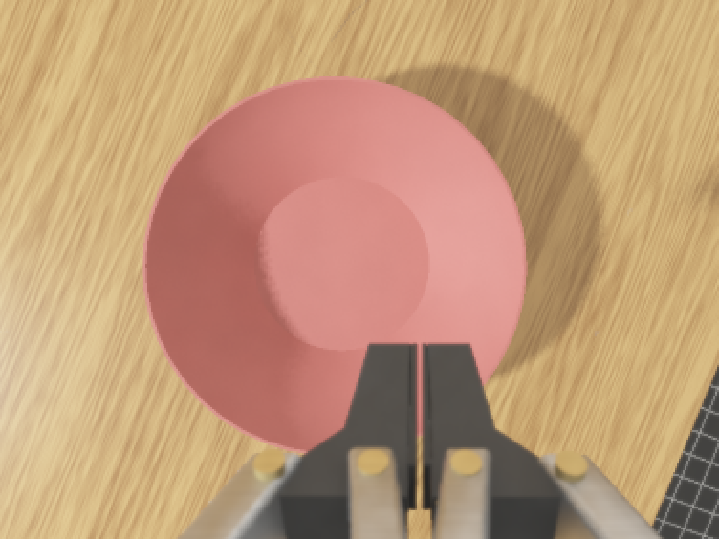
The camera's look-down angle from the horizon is 86 degrees.
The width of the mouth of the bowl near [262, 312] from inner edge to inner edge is 0.13 metres.
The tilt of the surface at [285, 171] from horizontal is 39 degrees.
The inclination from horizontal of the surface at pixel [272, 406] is 44 degrees.
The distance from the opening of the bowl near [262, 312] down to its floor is 0.03 metres.
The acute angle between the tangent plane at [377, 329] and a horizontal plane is 1 degree.
